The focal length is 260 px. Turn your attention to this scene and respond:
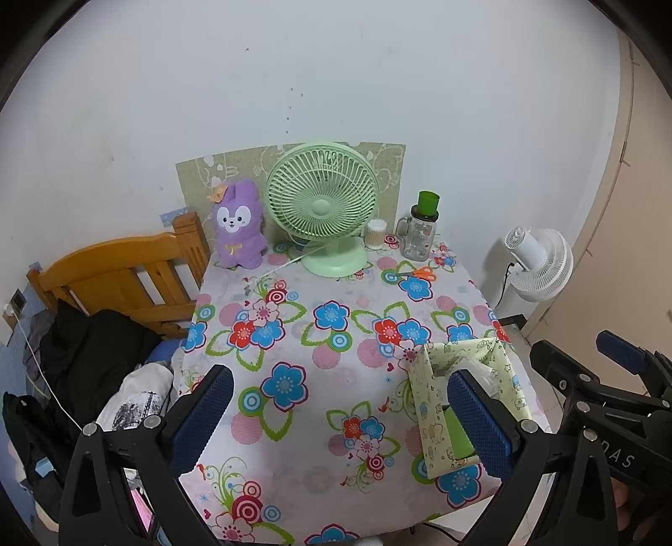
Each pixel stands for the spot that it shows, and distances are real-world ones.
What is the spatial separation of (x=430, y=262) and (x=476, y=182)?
324mm

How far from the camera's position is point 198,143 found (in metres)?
0.48

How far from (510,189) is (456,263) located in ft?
1.28

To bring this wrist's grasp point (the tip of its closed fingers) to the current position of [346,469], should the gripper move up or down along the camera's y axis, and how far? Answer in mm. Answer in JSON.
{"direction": "down", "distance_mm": 236}

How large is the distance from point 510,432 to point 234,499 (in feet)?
1.35

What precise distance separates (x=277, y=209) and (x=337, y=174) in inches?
5.72

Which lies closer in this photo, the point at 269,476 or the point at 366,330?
the point at 269,476

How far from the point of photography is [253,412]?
392mm

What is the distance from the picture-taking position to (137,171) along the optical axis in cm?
47.5

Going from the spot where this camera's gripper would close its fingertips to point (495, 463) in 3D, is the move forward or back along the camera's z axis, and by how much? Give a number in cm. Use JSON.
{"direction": "back", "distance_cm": 6.9}

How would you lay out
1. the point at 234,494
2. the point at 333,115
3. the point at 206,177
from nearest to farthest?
the point at 234,494
the point at 333,115
the point at 206,177

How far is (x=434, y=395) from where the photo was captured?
0.32 metres

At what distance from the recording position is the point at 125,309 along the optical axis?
0.74 meters

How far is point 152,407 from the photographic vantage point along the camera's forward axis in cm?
48.2

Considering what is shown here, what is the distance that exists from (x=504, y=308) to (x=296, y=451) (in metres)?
1.38

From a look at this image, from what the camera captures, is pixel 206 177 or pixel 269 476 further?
pixel 206 177

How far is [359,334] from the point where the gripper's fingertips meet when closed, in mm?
388

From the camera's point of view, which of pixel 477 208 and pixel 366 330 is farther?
pixel 477 208

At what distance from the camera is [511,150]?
0.60m

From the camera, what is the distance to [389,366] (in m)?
0.46

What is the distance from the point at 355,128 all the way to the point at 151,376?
2.800ft

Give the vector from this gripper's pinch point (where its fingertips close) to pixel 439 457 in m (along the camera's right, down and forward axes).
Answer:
(0.135, 0.184, 0.144)

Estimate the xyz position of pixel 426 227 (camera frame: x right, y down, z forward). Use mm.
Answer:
(219, -165, 610)

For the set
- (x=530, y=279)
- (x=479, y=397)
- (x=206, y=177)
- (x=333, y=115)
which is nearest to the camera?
(x=479, y=397)

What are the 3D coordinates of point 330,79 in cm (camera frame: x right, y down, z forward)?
(-1.9, -48.5, 43.7)

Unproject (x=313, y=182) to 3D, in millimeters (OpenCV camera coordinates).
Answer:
(-44, -190, 415)

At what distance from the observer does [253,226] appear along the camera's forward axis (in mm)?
596
